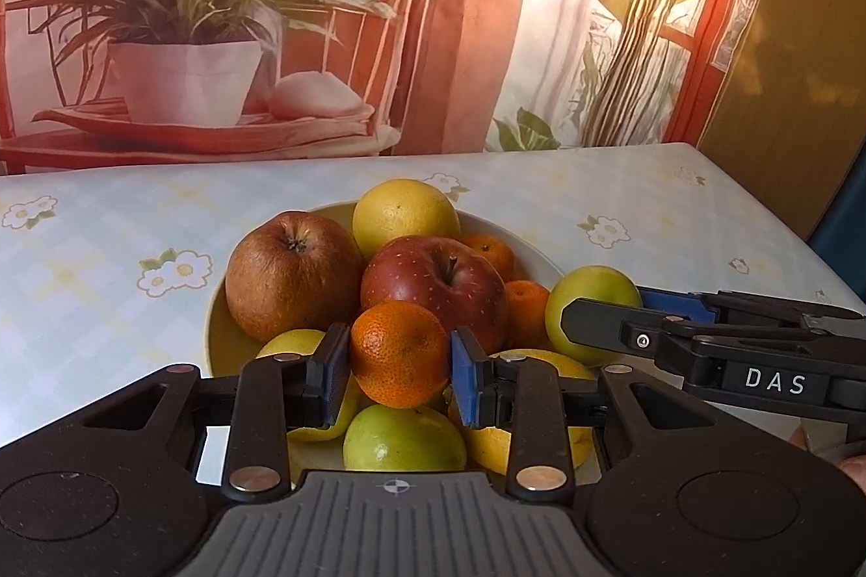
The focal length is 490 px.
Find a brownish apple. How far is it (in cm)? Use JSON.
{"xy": [294, 275], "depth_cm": 19.5}
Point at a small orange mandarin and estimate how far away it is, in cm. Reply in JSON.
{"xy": [399, 353], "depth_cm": 14.0}
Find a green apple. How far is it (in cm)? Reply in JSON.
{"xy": [593, 295], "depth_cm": 19.5}
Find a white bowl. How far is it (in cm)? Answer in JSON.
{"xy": [531, 249], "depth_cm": 27.9}
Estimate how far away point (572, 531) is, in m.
0.048
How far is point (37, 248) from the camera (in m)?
0.246
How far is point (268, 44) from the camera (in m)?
0.394
